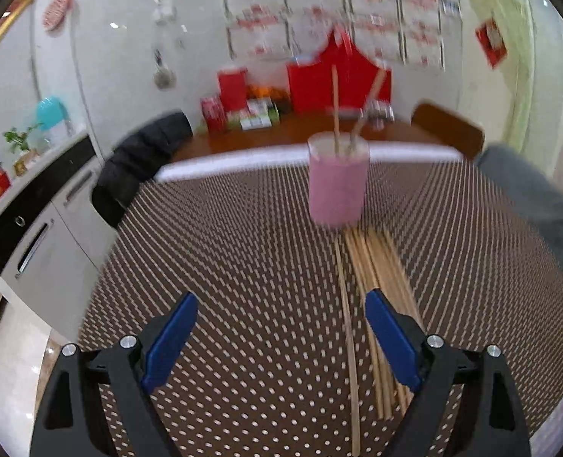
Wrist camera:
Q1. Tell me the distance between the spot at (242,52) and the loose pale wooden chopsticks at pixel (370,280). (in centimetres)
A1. Approximately 102 cm

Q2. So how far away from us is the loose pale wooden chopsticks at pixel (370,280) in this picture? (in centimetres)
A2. Approximately 25 cm

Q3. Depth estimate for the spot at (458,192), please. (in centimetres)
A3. Approximately 38 cm

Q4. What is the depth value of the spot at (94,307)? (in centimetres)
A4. Approximately 24 cm

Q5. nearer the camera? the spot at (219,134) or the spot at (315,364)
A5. The spot at (315,364)

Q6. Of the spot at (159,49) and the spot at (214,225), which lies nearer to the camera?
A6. The spot at (214,225)

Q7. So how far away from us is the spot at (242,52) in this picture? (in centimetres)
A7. Approximately 79 cm

